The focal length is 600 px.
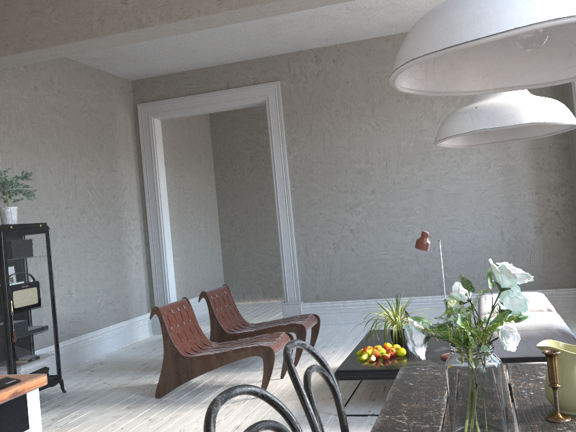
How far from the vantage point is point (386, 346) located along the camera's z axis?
419 centimetres

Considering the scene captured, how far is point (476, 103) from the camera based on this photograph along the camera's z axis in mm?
1584

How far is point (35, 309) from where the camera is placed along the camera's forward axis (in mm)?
4995

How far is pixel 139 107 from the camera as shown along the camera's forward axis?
782cm

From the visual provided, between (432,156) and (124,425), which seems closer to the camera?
(124,425)

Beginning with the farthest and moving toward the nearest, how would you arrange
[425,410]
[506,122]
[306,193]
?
1. [306,193]
2. [425,410]
3. [506,122]

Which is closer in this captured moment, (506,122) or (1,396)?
(506,122)

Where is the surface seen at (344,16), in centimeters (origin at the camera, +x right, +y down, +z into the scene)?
(58, -203, 609)

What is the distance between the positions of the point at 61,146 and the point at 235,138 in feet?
12.8

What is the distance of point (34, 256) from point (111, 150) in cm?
254

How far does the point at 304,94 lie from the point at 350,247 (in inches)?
75.4

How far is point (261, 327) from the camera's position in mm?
5677

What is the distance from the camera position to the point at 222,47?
22.3 feet

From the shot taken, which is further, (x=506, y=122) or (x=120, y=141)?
(x=120, y=141)

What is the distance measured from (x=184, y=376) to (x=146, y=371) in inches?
48.1

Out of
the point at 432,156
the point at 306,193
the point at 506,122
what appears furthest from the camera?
the point at 306,193

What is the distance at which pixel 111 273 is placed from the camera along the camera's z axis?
7096 millimetres

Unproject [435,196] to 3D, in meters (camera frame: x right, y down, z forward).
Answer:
(1.66, -0.22, 6.74)

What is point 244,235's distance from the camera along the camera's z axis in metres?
9.97

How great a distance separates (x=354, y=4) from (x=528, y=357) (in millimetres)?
3680

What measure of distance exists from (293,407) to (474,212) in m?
3.45

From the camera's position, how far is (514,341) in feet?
4.32

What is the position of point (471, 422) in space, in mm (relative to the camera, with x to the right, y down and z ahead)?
(414, 467, 1361)
